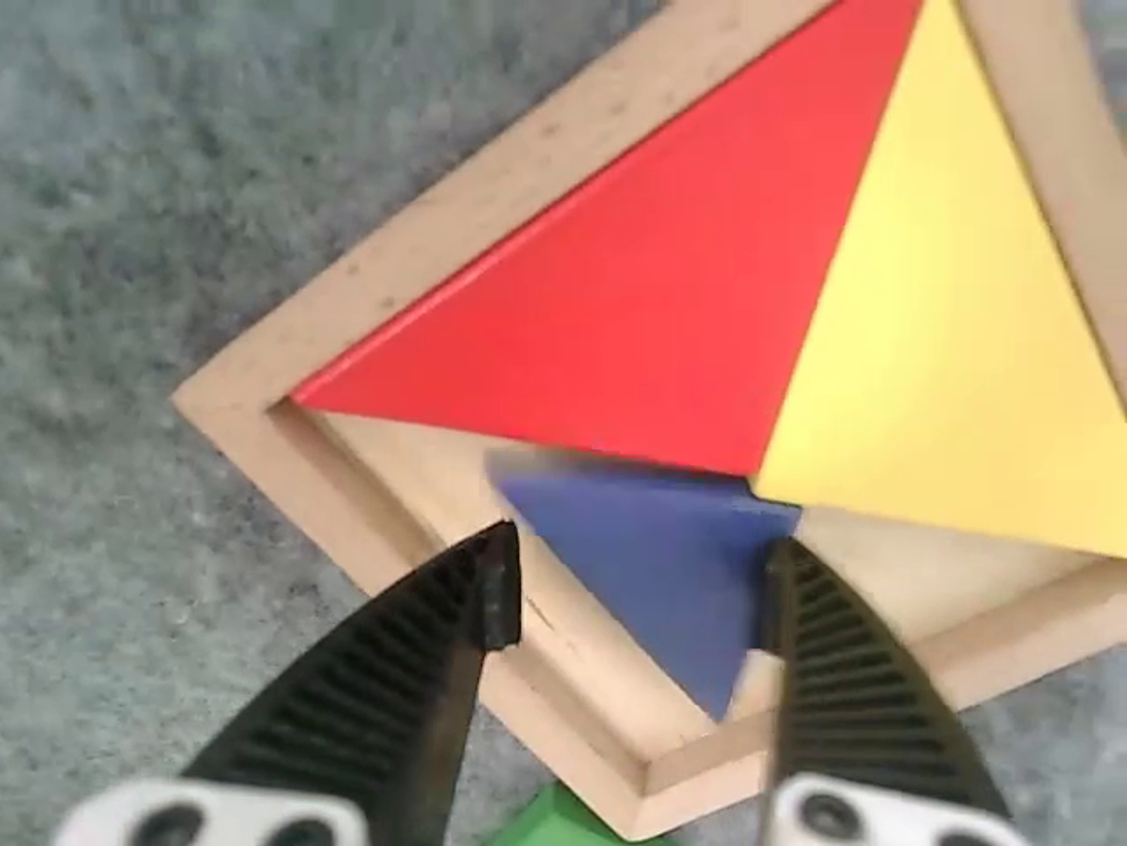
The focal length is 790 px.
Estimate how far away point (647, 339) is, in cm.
11.2
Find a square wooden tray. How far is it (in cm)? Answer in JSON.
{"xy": [995, 612], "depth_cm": 13.9}
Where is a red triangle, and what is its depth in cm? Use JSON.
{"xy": [631, 325], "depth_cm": 11.1}
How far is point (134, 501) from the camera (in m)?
0.132
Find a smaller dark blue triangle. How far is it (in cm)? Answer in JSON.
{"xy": [666, 547], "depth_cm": 13.1}
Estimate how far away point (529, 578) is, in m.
0.140
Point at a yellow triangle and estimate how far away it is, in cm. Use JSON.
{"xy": [953, 404], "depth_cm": 11.6}
